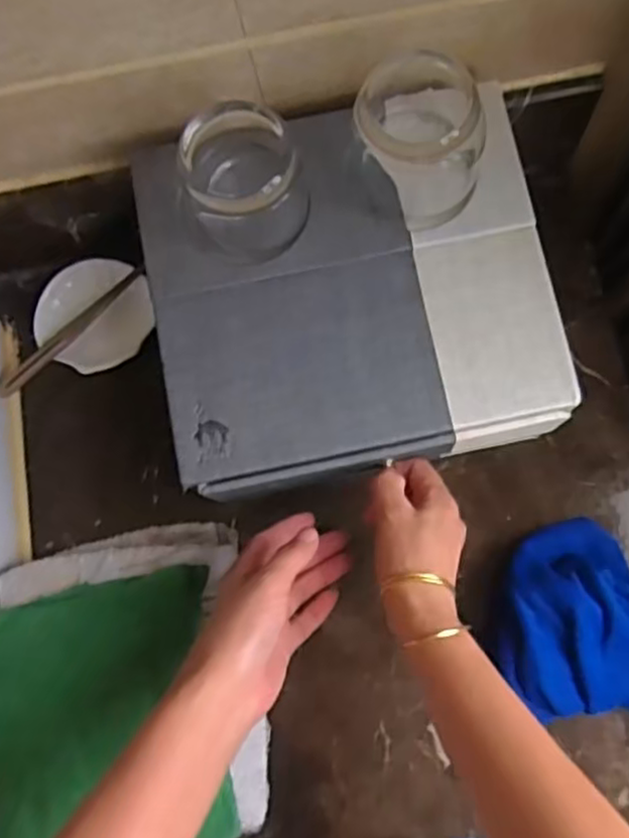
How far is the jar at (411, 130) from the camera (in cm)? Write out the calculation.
Edge pixels: (417, 51), (417, 231)
True size ≈ 10.8 cm
Size in the image = 231 - 51 = 180 px
Focal length ≈ 710 px
Distance from the camera = focal length · true size / size in the image = 710 · 10.8 / 180 = 42.6 cm
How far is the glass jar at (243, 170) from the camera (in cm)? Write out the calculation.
Edge pixels: (246, 100), (246, 261)
True size ≈ 9.7 cm
Size in the image = 261 - 100 = 161 px
Distance from the camera = focal length · true size / size in the image = 710 · 9.7 / 161 = 42.8 cm
